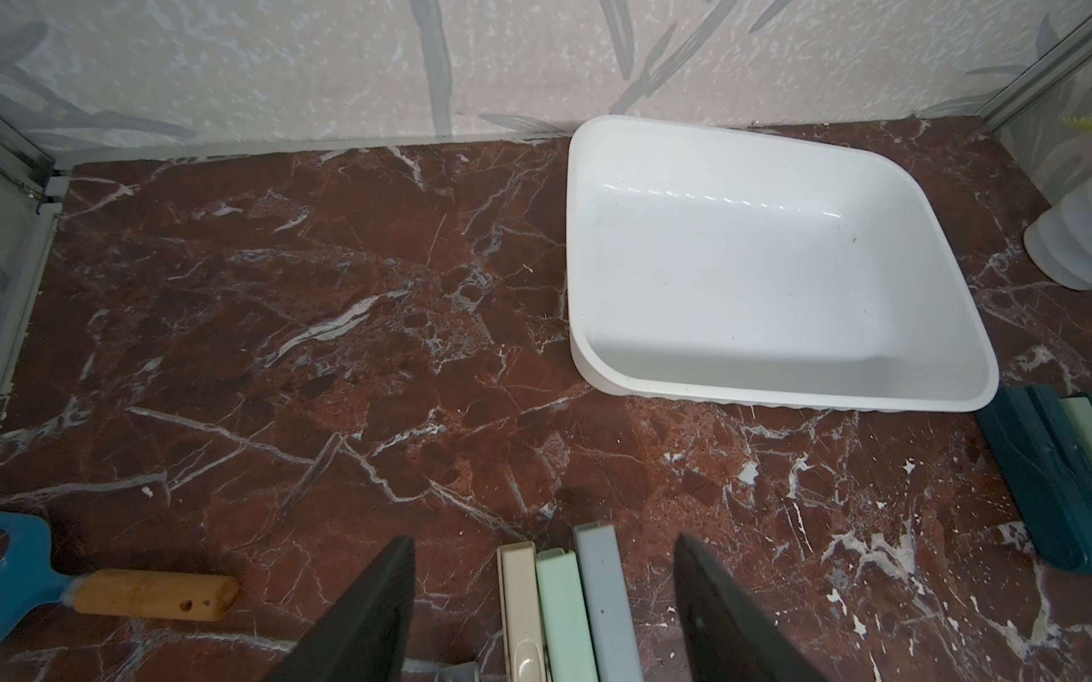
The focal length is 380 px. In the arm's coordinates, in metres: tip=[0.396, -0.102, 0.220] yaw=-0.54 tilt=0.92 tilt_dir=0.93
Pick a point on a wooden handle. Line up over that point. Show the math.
Wooden handle: pixel (154, 593)
Going straight down, the gripper lands at: (506, 541)
Error right in the picture ≈ -0.210 m
Error up in the picture ≈ -0.025 m
Picture right, in the arm's axes = (cos(yaw), sin(yaw)) = (cos(-0.54), sin(-0.54)) = (0.858, -0.514)
Picture up, in the arm's axes = (-sin(yaw), cos(yaw)) = (0.514, 0.858)
Move = error right × picture right + error up × picture up = -0.210 × (0.858, -0.514) + (-0.025) × (0.514, 0.858) = (-0.193, 0.086) m
New position = tip + move = (0.396, -0.102) + (-0.193, 0.086) = (0.203, -0.016) m
Distance to move = √((-0.193)² + 0.086²) = 0.211 m
Lined up before moving (within 0.02 m)? 0.211 ≥ 0.02, so no
